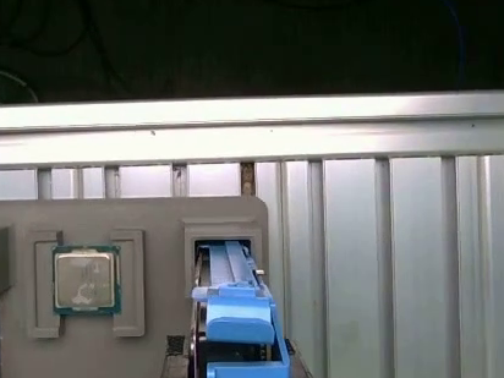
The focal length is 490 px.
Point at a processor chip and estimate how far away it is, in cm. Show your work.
Position in the image: (83, 280)
Edges: (85, 248), (87, 314)
Size in pixels = √((87 − 85)² + (314 − 248)²) = 66 px
Physical size ≈ 3.7 cm
Distance from the camera = focal length × physical size / size in pixels = 490 × 3.7 / 66 = 27.5 cm
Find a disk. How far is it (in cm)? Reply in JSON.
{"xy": [226, 270], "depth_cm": 19.1}
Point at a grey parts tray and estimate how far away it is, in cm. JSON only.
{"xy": [142, 219], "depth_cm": 27.8}
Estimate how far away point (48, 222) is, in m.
0.276
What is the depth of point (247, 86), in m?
1.117
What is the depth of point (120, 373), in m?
0.279
